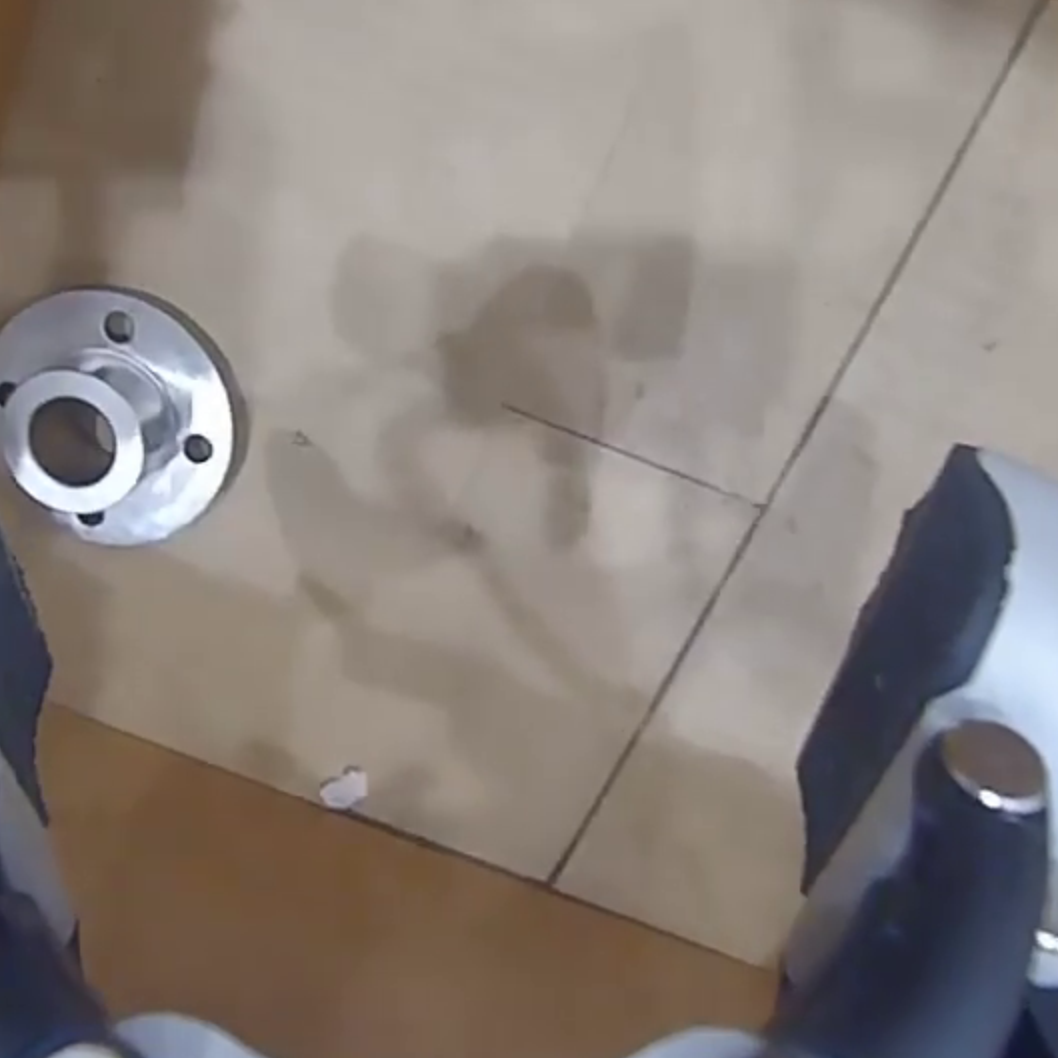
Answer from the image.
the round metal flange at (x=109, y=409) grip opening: 56 millimetres
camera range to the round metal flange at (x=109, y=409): 191 millimetres
